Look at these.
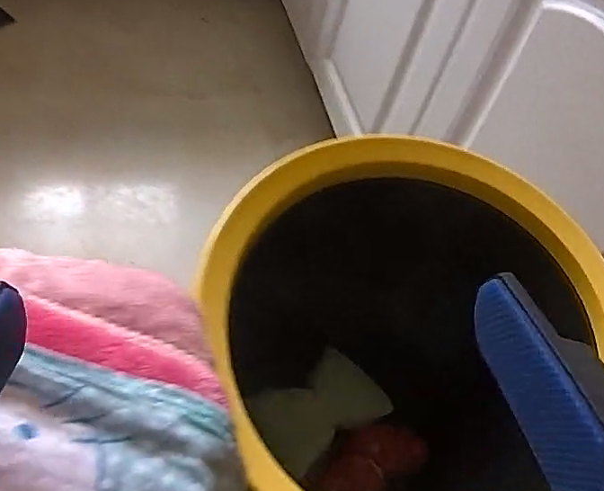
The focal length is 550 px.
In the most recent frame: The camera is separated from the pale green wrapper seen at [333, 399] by 0.449m.
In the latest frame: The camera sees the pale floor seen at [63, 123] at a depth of 0.962m.
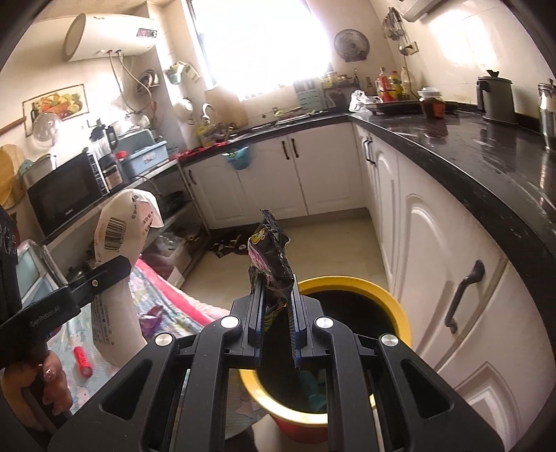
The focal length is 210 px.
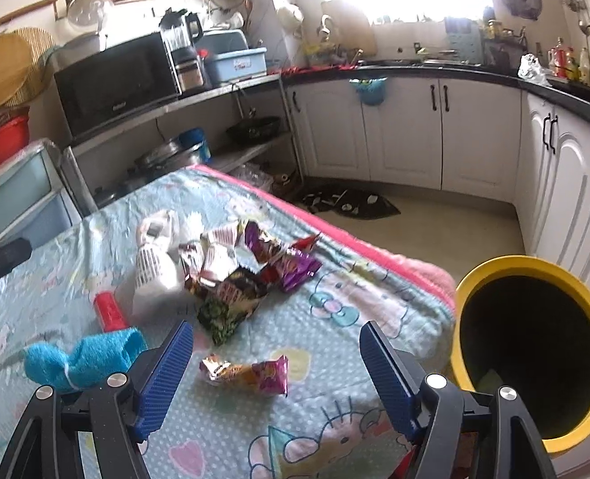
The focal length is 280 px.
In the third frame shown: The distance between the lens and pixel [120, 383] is 0.062m.
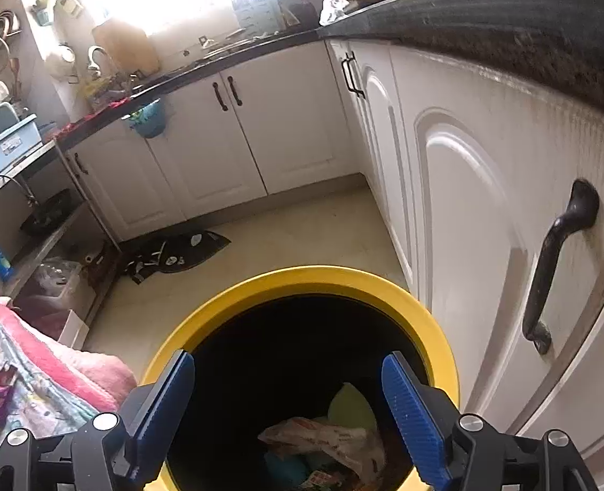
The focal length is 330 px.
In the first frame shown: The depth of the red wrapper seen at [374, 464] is 0.439m.
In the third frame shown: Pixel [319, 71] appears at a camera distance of 1.238m.
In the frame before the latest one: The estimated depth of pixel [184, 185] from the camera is 0.594m.
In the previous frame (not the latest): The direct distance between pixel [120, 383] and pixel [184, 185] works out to 0.594m.
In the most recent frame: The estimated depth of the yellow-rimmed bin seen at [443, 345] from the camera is 0.215m.
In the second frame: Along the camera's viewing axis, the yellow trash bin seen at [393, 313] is 0.279m out.
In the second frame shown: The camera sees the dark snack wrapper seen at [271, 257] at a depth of 0.107m.
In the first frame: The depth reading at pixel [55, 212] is 0.856m.
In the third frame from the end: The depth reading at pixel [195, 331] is 0.296m.
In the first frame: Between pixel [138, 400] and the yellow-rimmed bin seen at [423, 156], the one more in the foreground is pixel [138, 400].
